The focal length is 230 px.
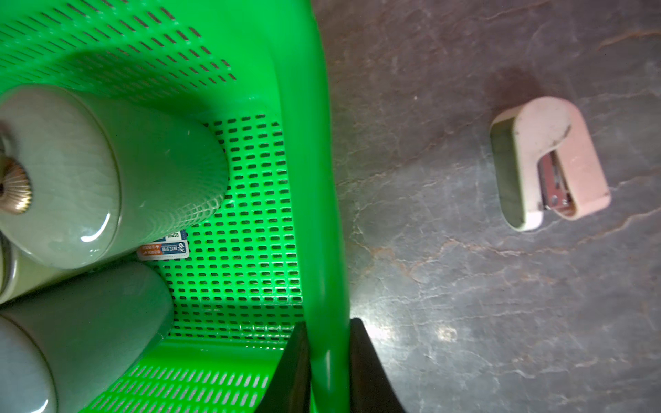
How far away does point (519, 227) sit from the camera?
0.436 ft

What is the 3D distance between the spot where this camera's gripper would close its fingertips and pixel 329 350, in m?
0.02

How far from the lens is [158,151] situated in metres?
0.12

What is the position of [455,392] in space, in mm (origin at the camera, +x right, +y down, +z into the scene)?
(97, 131, 172)

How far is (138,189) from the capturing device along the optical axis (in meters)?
0.11

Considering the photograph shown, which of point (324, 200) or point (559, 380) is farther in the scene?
point (559, 380)

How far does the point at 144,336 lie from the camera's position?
178 mm

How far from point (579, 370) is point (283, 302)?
0.684ft

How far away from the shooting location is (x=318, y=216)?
0.237ft

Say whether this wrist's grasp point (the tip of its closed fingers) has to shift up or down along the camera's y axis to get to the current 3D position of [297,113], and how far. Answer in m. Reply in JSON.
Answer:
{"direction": "up", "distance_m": 0.075}

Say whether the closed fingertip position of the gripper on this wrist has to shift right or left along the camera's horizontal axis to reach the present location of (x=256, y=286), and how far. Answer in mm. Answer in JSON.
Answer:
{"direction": "left", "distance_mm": 58}

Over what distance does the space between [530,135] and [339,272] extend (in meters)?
0.12

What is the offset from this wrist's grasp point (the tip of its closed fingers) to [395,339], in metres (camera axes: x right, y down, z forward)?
(0.052, 0.046, 0.081)

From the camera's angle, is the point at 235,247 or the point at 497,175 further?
the point at 235,247

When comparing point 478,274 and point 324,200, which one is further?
point 478,274

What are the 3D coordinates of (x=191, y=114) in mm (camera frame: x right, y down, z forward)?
(-101, -62, 174)

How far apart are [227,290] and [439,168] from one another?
0.19 m

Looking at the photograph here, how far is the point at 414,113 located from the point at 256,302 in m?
0.18

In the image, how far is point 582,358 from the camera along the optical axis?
0.15m

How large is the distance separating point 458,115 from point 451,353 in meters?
0.16

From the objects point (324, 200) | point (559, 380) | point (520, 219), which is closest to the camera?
point (324, 200)

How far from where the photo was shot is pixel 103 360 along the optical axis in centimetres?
15.0

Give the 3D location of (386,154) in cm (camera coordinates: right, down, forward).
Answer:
(4.1, -3.2, 16.0)

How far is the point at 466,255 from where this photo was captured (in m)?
0.16

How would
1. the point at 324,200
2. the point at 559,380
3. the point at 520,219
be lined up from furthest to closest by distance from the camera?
the point at 559,380 → the point at 520,219 → the point at 324,200

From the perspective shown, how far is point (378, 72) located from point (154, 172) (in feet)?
0.47

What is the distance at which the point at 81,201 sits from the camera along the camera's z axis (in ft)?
0.33
